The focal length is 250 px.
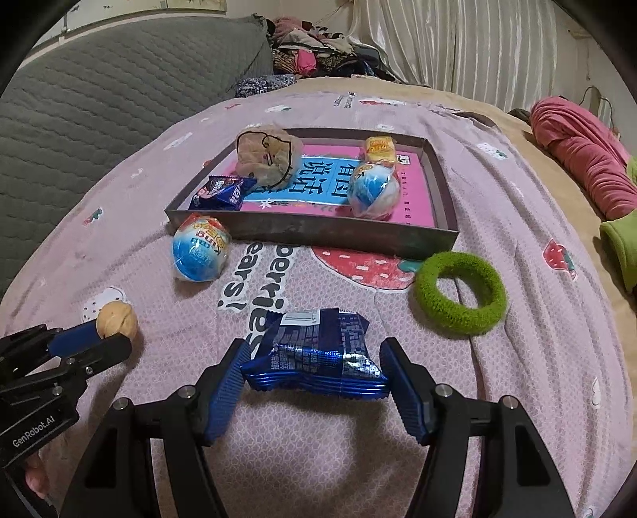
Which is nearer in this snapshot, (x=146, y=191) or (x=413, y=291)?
(x=413, y=291)

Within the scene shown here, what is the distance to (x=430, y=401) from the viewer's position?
0.069 m

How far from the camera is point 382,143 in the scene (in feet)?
0.937

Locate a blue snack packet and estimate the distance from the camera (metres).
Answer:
(319, 350), 0.102 metres

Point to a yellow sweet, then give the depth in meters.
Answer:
[380,148], 0.279 meters

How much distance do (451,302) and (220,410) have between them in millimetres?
144

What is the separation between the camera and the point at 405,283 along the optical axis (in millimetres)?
186

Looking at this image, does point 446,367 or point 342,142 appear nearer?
point 446,367

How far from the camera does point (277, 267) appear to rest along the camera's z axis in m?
0.207

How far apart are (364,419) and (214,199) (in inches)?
9.62

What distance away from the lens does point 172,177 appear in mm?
339

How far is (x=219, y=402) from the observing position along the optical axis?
7.4 cm

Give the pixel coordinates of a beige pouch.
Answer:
(267, 156)

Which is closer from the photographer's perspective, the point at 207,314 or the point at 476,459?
the point at 476,459

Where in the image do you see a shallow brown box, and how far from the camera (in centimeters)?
[319,231], 21.1 centimeters

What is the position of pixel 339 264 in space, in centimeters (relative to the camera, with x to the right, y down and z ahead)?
(2.0, -1.1, 20.6)

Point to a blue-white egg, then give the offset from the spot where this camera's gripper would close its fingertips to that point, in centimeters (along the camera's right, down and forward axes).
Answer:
[372,191], offset (4.6, -10.9, 6.4)

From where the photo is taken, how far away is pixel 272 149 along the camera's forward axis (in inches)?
11.04

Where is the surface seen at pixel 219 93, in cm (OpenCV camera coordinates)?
(-44.8, -85.3, 81.9)

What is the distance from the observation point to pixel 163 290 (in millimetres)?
196

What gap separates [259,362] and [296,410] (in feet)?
0.150

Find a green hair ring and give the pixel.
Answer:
(459, 297)

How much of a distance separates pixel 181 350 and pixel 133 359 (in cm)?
4.8
